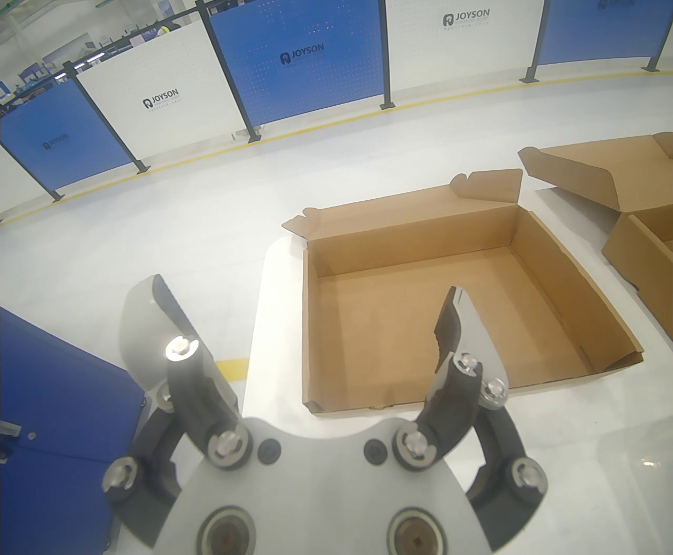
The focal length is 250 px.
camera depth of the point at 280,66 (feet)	7.6
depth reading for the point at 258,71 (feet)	7.6
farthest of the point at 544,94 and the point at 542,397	point at 544,94
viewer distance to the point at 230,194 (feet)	7.0
